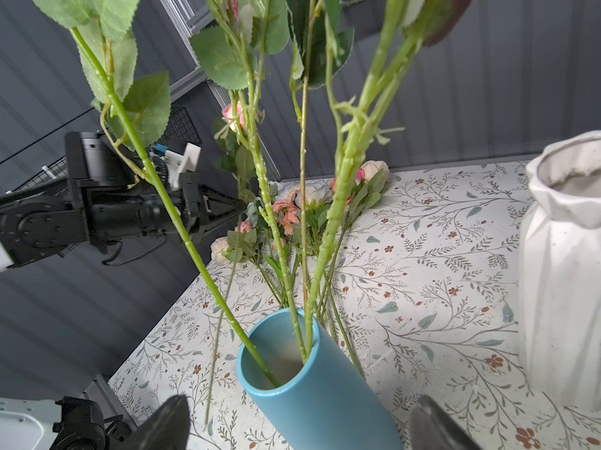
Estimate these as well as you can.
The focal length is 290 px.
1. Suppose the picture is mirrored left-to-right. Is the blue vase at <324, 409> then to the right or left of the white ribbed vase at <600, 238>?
right
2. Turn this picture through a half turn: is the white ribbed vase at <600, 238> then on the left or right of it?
left
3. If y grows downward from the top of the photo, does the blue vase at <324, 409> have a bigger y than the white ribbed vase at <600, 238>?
yes
